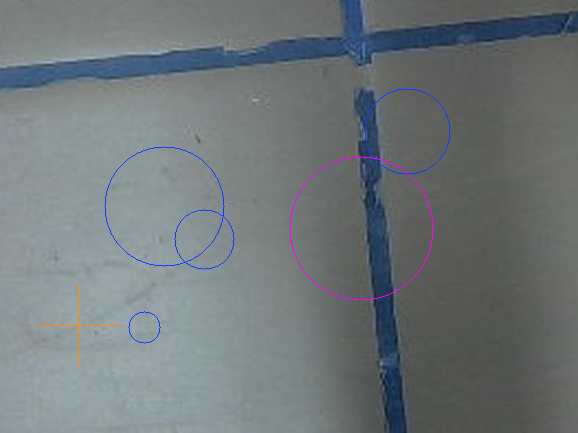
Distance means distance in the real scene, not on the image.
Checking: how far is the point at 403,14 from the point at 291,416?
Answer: approximately 204 mm
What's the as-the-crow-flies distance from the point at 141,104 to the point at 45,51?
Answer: approximately 50 mm
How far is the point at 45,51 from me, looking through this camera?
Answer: approximately 480 mm
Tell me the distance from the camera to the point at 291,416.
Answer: approximately 513 mm
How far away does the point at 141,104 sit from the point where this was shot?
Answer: approximately 485 mm
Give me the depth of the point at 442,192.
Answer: approximately 494 mm
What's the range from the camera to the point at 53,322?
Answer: approximately 503 mm
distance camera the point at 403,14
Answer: approximately 478 mm
